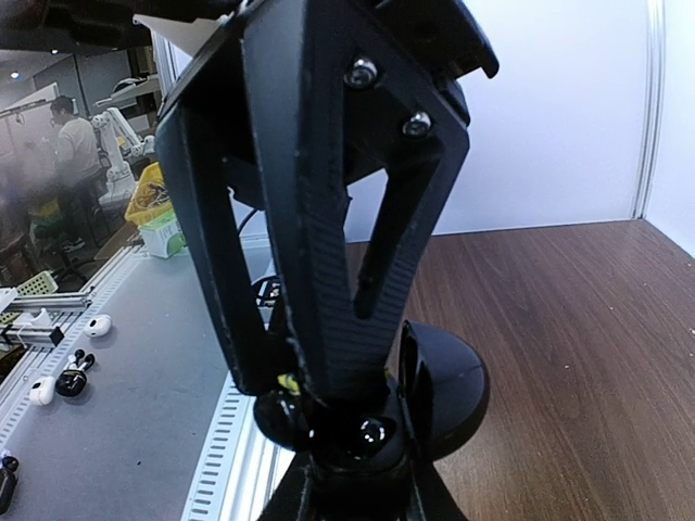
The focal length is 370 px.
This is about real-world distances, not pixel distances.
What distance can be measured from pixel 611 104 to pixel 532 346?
576mm

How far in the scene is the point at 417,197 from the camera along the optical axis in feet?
0.279

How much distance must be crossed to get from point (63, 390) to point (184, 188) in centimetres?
52.7

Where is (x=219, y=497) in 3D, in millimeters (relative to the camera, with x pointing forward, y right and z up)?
(285, -127, -230)

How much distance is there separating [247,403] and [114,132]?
1.267 meters

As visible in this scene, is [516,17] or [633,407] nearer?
[633,407]

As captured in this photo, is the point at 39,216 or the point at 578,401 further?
the point at 39,216

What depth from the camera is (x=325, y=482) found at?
0.220 feet

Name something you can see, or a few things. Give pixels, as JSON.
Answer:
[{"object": "black round puck", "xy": [445, 391]}]

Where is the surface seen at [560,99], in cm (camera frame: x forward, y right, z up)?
(60.7, 41.5, 31.6)

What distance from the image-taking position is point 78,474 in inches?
11.45

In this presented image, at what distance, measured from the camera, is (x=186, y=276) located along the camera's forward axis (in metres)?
0.668

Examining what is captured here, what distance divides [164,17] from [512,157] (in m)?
0.716

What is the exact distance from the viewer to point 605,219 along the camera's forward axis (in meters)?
0.729

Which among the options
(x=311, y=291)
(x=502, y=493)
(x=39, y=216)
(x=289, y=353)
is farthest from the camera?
(x=39, y=216)

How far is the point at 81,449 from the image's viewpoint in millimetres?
322

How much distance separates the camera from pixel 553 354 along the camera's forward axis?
0.398m

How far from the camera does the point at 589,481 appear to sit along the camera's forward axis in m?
0.251
